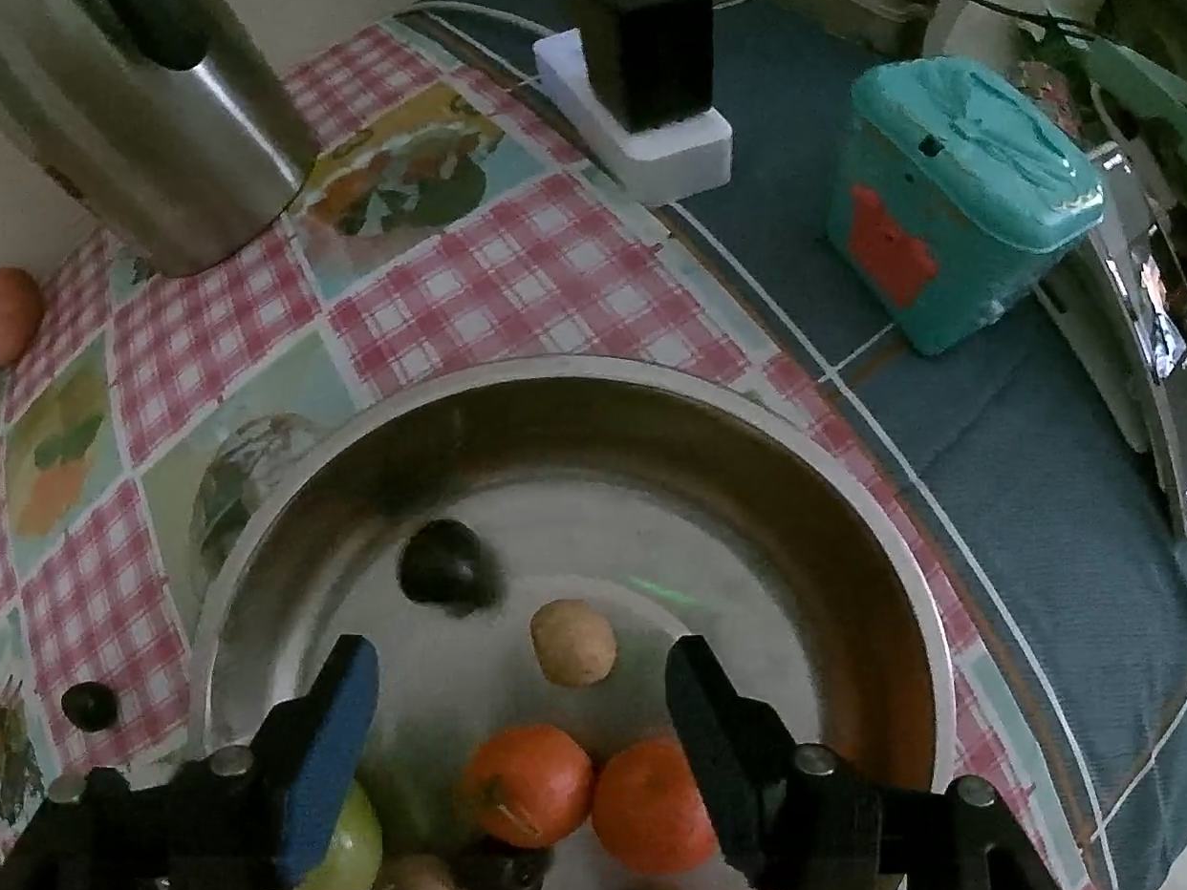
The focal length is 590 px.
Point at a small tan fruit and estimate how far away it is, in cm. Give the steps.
Pixel: (570, 635)
Edge pixels: (561, 599), (587, 685)
Size in pixels = sqrt((587 - 561)**2 + (685 - 599)**2) = 90 px
Real size ~ 2.6 cm
Distance = focal length * real size / size in pixels = 590 * 2.6 / 90 = 17.0 cm
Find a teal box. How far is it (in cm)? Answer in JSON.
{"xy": [962, 196], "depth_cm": 11.0}
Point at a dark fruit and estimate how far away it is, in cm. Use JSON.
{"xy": [501, 877], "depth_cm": 14.2}
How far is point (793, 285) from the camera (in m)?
0.195
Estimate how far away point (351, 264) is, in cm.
23.9
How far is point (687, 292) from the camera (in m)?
0.202
